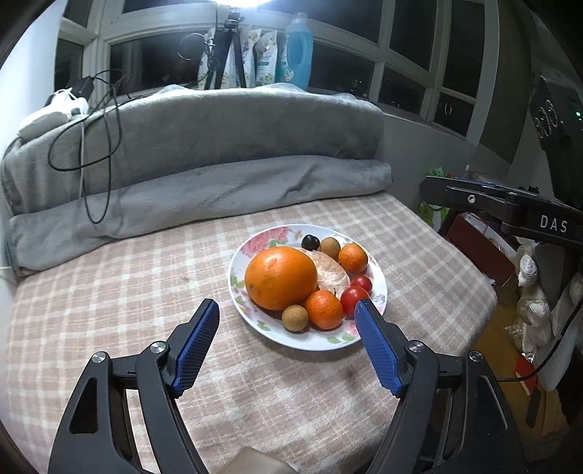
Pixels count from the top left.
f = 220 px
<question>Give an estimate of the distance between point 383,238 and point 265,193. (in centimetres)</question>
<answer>That's roughly 22.0 centimetres.</answer>
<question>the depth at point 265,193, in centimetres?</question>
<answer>The camera is 37.8 centimetres from point 265,193.</answer>
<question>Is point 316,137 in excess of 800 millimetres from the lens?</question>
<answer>no</answer>
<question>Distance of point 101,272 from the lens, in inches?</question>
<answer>That's 9.2 inches.</answer>
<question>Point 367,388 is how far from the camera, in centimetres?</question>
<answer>It's about 17.2 centimetres away.</answer>
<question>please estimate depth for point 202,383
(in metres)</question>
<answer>Roughly 0.164 metres from the viewpoint.</answer>
